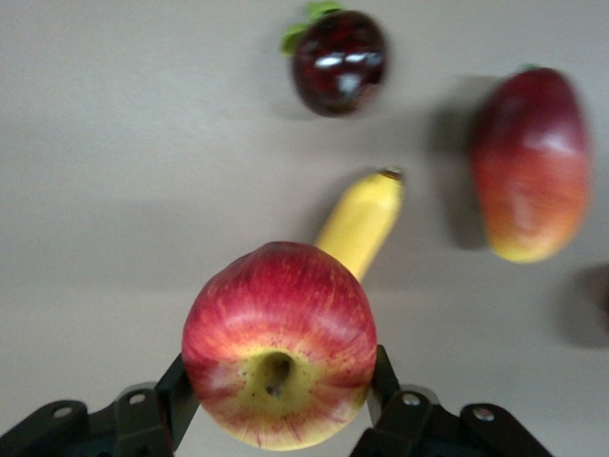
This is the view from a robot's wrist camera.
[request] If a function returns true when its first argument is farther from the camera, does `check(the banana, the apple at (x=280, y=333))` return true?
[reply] yes
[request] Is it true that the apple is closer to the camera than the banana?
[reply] yes
